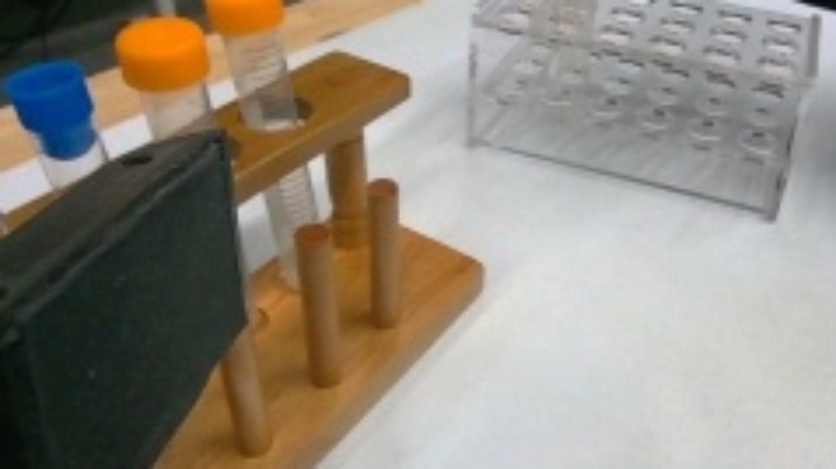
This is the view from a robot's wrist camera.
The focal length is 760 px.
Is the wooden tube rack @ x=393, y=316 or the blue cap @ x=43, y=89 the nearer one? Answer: blue cap
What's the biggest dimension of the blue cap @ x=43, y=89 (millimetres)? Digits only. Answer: 22
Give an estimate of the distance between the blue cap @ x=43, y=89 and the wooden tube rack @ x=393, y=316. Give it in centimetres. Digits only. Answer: 12.8
